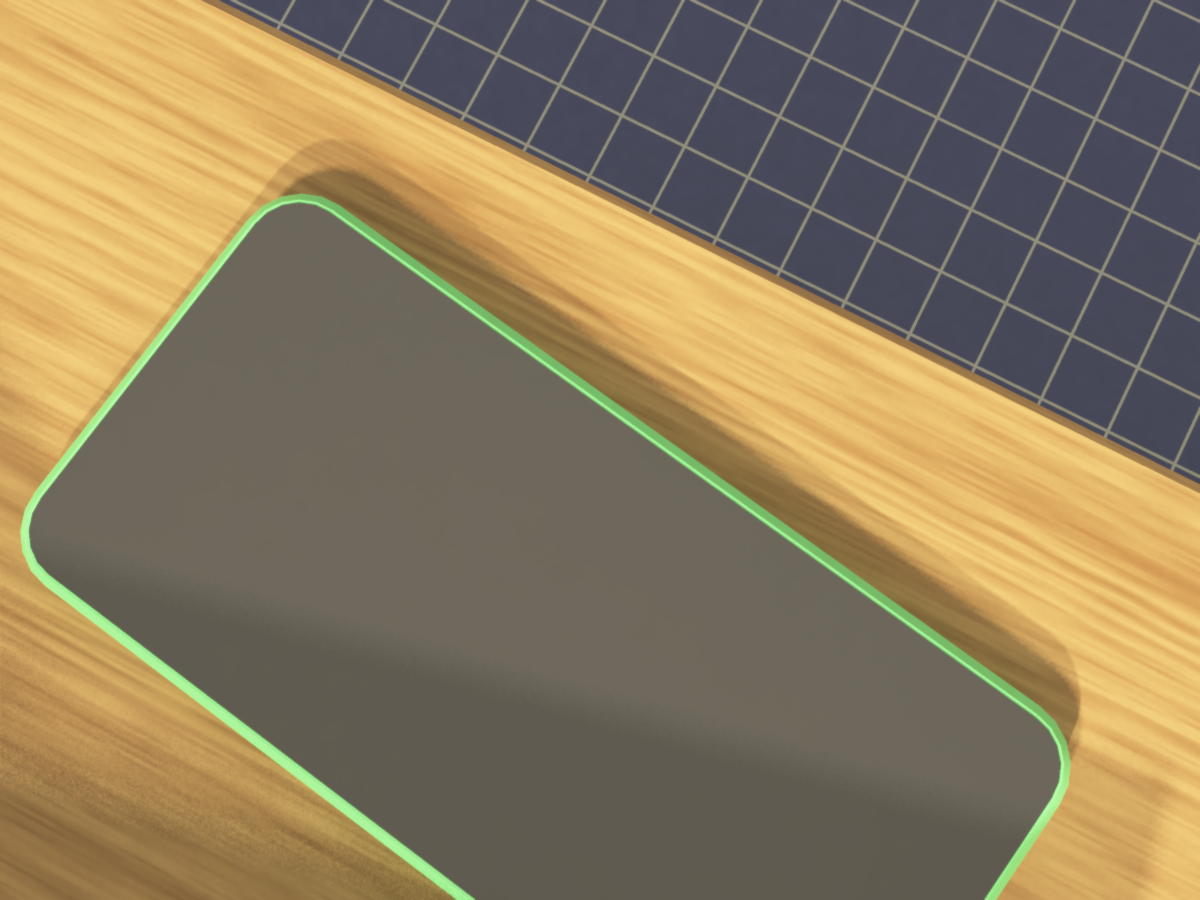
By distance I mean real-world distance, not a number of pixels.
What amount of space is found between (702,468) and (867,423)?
30mm

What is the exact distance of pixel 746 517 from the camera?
0.670 ft

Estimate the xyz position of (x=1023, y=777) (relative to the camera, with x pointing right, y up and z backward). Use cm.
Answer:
(6.4, -5.0, -19.9)

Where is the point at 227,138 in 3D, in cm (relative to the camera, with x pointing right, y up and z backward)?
(-6.3, 5.3, -22.1)

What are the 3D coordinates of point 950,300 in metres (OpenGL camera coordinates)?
(0.265, 0.113, -0.990)

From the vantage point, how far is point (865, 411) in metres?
0.214

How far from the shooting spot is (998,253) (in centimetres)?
99.5

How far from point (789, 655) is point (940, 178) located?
86.8 cm

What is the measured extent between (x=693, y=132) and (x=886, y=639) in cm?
85.3

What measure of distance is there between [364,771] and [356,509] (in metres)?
0.040

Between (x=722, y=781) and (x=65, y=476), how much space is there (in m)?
0.113

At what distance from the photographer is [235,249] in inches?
8.28

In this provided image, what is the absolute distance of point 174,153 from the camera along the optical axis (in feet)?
0.725

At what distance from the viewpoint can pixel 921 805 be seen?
0.650 feet

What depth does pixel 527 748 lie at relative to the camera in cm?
20.0

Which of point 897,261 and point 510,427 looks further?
point 897,261

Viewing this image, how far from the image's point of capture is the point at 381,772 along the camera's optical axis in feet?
0.655

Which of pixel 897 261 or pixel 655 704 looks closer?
pixel 655 704

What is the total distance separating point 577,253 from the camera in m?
0.218

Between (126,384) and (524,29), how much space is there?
87.3 centimetres
